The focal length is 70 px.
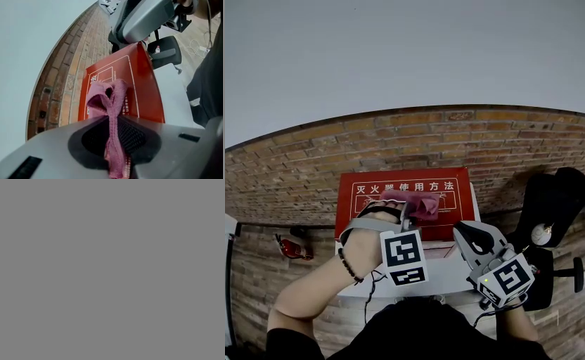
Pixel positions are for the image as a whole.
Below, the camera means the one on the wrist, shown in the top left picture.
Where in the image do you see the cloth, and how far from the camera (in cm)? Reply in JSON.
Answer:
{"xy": [111, 99], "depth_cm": 11.5}

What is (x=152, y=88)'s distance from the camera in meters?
0.097

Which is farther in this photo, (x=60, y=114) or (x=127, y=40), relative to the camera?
(x=60, y=114)

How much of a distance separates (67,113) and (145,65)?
0.432 meters

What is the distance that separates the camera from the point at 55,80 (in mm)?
348

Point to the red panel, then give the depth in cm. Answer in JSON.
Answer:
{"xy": [143, 85], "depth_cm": 10.5}

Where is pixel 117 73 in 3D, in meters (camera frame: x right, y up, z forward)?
(0.012, 0.031, 0.142)

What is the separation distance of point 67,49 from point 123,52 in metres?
0.505

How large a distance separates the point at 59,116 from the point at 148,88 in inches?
16.57

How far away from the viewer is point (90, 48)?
2.081ft

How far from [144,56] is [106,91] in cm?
9.1

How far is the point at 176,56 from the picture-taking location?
665mm

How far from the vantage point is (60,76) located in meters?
0.373

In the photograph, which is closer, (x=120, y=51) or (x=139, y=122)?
(x=139, y=122)

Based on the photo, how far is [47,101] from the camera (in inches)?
11.54

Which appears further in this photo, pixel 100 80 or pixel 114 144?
pixel 100 80

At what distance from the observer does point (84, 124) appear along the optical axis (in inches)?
3.15

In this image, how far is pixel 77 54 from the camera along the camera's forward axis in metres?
0.500

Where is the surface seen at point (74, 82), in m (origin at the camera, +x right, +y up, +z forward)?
(-0.245, 0.044, 0.441)
